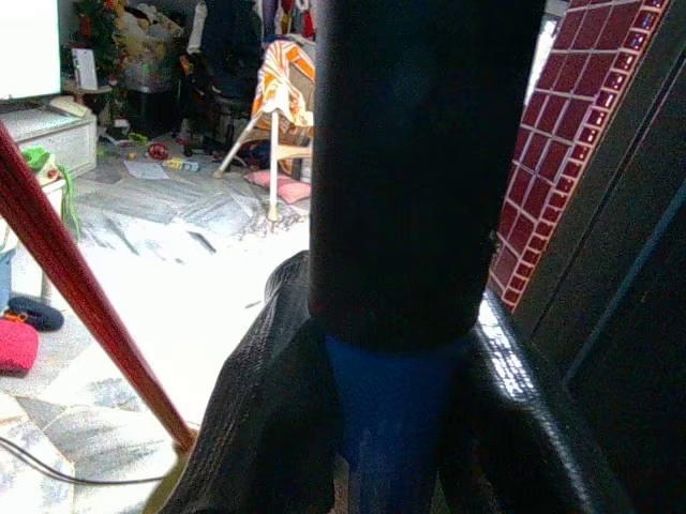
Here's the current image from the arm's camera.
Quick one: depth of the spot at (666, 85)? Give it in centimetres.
41.6
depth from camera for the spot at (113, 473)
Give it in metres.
0.873
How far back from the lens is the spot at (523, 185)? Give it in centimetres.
55.1
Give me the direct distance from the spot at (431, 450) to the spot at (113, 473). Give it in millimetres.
1027
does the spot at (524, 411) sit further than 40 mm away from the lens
Yes.
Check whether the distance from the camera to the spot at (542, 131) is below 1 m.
Yes.
